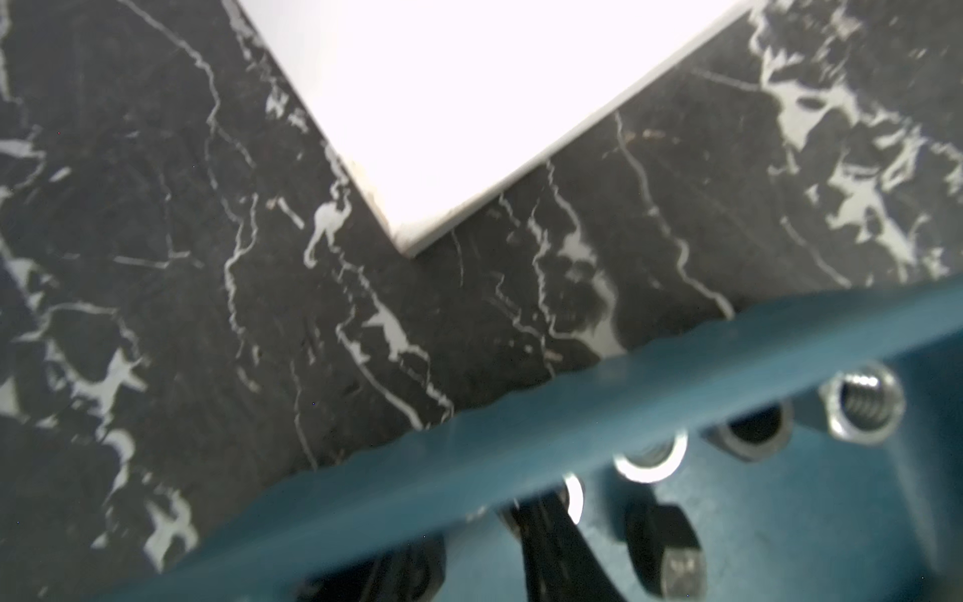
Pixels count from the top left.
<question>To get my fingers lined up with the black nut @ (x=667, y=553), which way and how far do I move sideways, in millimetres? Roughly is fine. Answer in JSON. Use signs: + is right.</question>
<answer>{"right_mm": 50}</answer>
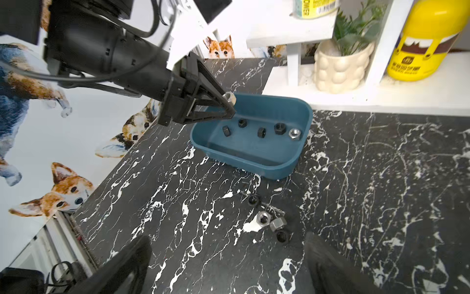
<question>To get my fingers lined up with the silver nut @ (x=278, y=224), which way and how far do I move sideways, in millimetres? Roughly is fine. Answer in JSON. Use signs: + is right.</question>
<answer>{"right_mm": 78}</answer>
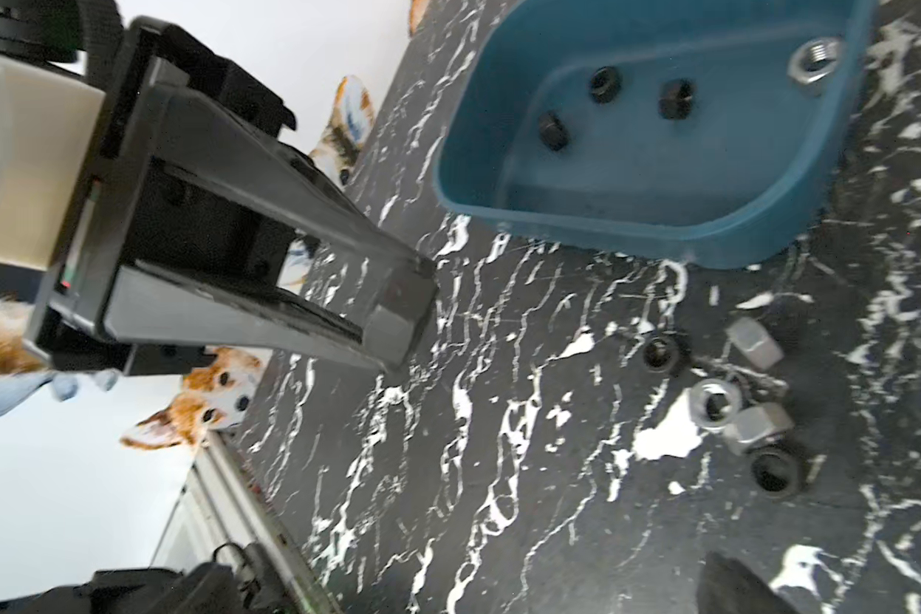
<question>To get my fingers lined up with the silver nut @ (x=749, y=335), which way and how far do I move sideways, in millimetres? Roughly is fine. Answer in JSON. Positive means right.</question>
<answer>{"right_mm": 125}</answer>
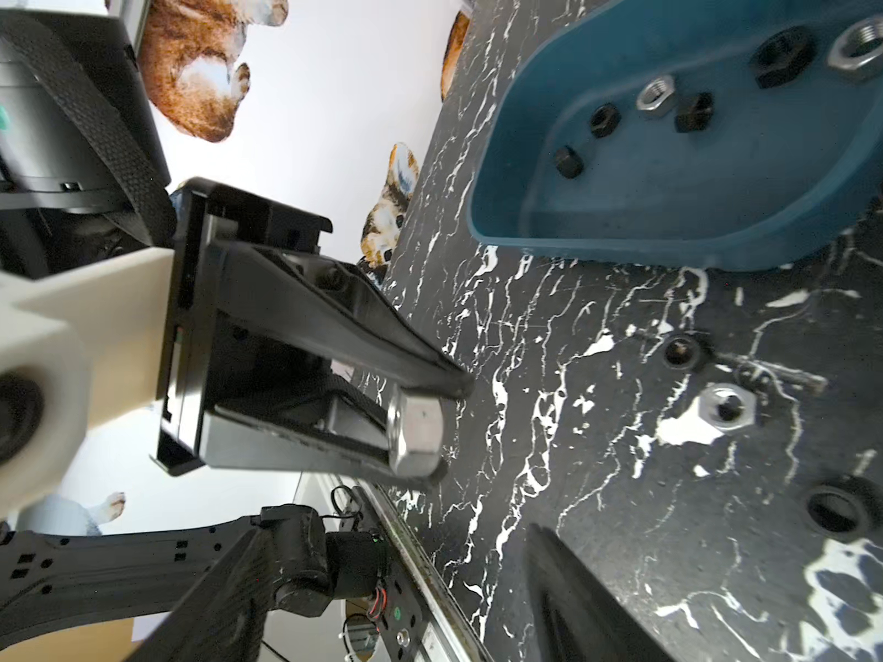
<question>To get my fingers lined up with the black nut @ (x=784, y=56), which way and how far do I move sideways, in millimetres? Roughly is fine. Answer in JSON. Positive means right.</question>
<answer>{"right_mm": 220}</answer>
